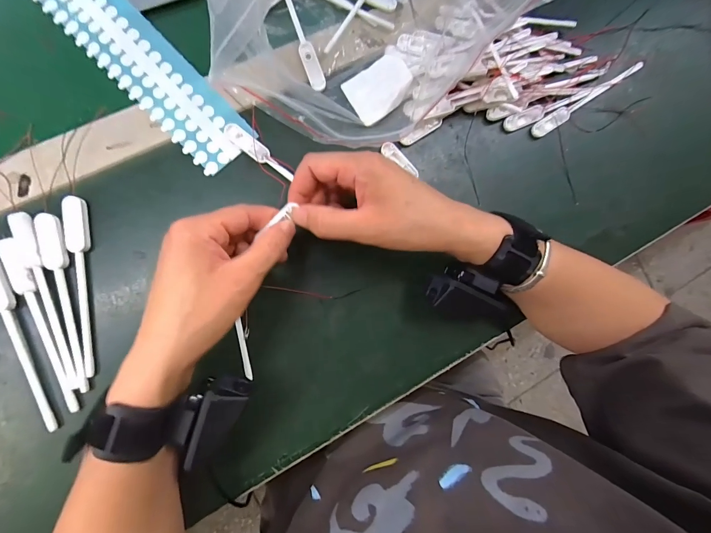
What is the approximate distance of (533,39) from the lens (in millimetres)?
327

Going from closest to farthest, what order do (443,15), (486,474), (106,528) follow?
1. (106,528)
2. (486,474)
3. (443,15)

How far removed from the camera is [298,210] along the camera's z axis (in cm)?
24.7

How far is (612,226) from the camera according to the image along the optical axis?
0.351m

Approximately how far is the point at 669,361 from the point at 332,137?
32.6 cm

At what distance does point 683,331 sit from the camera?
0.266 meters

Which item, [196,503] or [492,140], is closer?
[196,503]

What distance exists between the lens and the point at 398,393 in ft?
1.012

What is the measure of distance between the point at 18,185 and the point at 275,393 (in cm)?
27.4

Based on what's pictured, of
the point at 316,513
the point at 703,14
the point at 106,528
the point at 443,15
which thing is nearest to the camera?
the point at 106,528

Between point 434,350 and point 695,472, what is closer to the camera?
point 695,472

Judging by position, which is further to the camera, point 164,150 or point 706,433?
point 164,150

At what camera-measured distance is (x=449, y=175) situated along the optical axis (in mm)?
329

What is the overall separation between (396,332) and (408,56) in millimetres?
261

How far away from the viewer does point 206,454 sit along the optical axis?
240 mm

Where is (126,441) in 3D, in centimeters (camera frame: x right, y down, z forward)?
(-13.5, 10.4, 19.6)

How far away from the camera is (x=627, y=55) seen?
0.356 m

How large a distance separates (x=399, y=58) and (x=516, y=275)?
22.0 centimetres

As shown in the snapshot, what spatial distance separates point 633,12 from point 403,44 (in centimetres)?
27.2

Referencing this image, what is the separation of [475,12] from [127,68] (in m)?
0.326

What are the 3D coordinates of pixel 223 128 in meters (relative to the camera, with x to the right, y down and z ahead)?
(-0.118, -0.124, 0.298)

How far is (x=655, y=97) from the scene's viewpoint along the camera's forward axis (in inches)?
14.42

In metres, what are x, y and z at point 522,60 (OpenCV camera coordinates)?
(0.163, -0.201, 0.324)
